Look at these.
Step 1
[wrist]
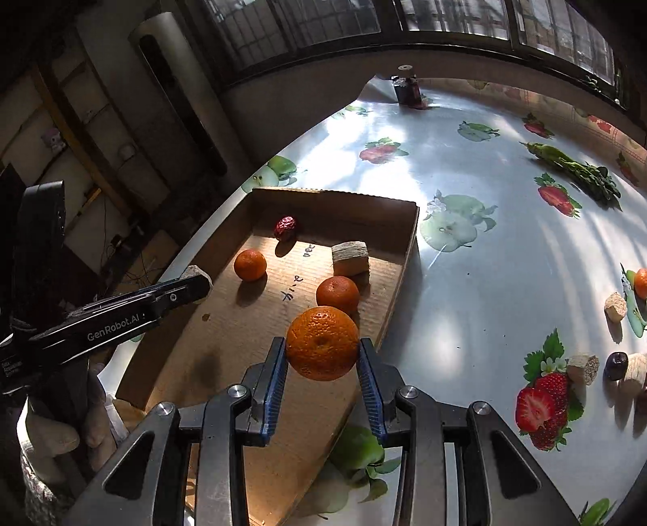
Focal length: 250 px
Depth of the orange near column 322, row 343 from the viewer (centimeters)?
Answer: 10.4 cm.
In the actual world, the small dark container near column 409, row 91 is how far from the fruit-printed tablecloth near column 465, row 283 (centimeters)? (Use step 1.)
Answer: 46.8 cm.
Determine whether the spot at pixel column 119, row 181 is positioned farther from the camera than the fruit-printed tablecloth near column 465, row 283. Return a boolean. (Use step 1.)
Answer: True
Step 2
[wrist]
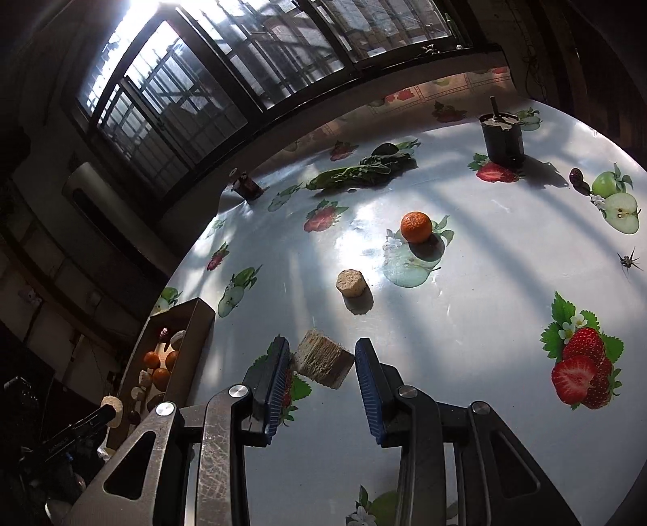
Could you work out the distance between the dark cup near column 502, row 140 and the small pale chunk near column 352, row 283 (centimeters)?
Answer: 26.5 cm.
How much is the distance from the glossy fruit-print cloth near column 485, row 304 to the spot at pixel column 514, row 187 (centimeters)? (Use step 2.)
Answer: 16.3 cm.
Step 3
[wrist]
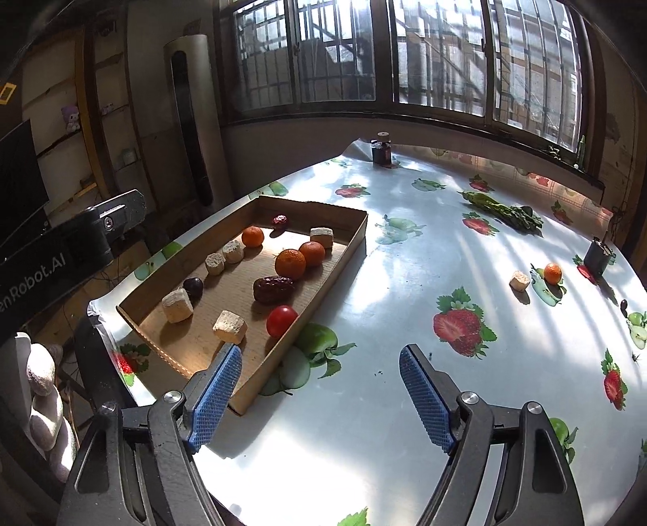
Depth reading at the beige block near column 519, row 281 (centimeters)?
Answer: 24.1 cm.
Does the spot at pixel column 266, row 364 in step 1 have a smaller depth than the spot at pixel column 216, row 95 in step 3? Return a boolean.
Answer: True
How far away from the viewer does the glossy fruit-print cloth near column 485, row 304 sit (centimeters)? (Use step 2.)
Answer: 16.0 cm.
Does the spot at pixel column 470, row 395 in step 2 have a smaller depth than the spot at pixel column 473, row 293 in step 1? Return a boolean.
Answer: True
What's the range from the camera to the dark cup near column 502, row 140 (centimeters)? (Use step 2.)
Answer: 20.9 cm.
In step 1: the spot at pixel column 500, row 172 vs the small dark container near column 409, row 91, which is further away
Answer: The small dark container near column 409, row 91.
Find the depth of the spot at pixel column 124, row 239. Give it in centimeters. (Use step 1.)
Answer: 136.4 cm.
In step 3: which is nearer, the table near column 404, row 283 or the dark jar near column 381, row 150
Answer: The table.
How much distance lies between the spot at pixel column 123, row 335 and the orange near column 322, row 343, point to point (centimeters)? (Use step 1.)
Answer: 10.0 cm.
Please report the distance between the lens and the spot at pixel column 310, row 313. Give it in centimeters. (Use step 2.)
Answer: 25.4 cm.
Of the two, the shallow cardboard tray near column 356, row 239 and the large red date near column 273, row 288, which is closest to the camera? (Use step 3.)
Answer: The large red date.
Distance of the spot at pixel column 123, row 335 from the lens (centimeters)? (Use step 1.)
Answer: 9.4 cm.
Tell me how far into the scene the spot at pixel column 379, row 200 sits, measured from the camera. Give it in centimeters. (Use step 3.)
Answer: 45.4 cm.
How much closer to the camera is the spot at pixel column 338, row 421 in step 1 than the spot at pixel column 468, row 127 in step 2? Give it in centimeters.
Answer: 18.0 cm.
